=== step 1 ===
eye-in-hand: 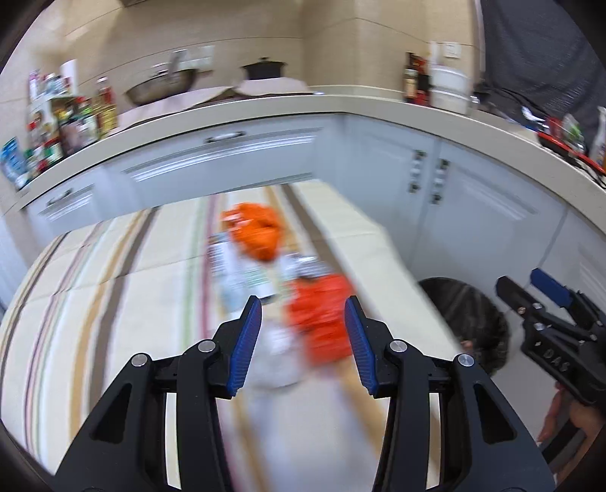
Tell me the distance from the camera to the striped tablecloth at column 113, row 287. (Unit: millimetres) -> 239 mm
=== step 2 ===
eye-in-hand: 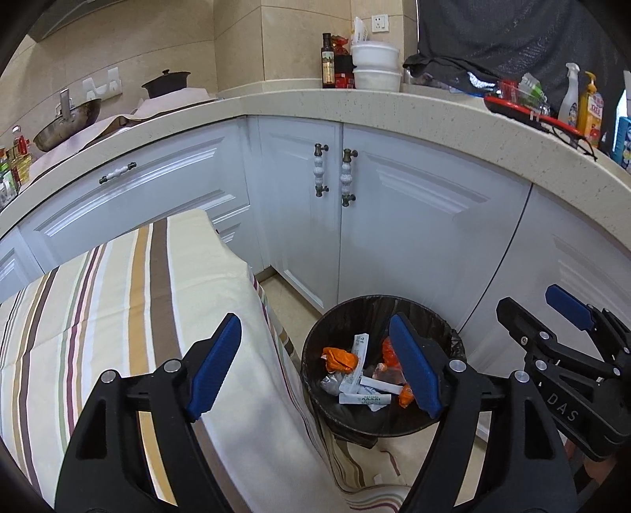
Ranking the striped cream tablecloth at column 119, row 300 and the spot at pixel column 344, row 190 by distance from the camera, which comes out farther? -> the spot at pixel column 344, row 190
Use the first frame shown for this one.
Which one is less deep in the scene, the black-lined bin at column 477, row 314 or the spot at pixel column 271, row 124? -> the black-lined bin at column 477, row 314
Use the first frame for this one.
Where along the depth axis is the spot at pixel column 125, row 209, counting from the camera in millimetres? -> 576 mm
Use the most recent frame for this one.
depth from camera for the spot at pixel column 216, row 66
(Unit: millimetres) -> 864 mm
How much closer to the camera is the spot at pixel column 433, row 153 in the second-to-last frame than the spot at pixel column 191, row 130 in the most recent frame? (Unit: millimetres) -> 81 mm
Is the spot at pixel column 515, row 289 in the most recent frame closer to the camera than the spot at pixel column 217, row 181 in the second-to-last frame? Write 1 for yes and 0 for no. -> 1
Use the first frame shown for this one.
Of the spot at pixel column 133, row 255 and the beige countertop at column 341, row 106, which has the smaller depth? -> the spot at pixel column 133, row 255
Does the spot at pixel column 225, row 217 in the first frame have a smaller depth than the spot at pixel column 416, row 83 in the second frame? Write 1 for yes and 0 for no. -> 1
